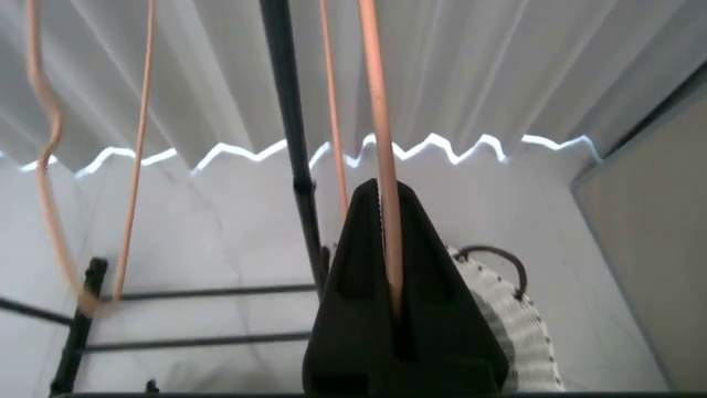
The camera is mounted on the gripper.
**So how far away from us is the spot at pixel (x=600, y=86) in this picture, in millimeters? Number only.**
1161

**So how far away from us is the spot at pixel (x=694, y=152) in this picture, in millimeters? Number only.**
934

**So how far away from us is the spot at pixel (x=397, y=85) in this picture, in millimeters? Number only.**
1101

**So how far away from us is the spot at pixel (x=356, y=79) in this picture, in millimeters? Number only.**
1047

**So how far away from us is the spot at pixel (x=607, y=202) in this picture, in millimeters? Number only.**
1183

